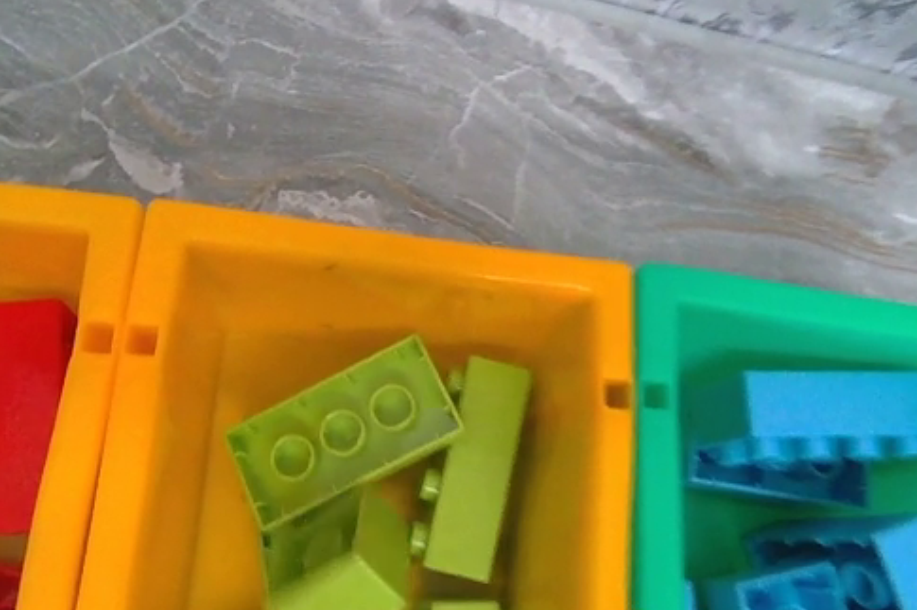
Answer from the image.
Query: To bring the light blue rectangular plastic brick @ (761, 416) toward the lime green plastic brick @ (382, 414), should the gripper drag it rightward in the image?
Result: No
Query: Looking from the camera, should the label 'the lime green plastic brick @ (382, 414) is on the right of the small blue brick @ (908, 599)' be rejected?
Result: Yes
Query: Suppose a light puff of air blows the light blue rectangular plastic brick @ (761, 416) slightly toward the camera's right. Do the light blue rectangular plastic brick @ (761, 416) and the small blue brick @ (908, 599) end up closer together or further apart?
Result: Closer together
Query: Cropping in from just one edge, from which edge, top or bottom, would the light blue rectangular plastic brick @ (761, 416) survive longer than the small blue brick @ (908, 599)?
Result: Bottom
